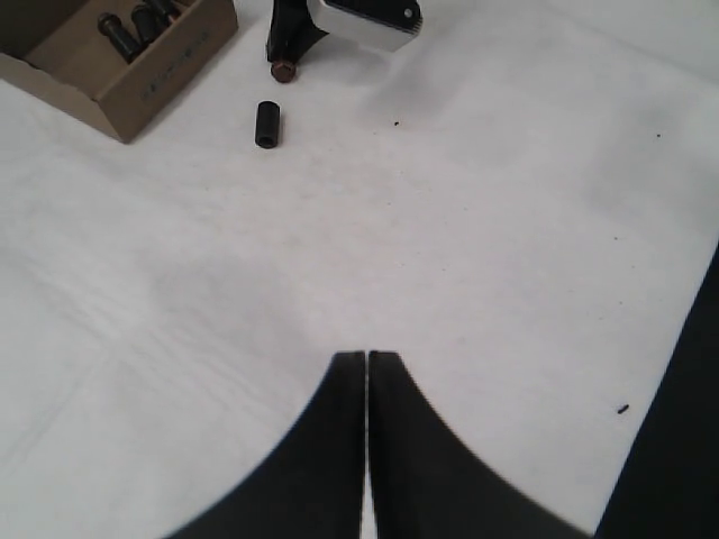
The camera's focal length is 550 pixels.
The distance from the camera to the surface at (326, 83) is 0.474 m.
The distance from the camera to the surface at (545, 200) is 0.415 m.
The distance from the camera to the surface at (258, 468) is 0.075 m.
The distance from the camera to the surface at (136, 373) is 0.366 m.
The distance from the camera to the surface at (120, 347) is 0.375 m.
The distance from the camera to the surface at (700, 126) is 0.441 m.
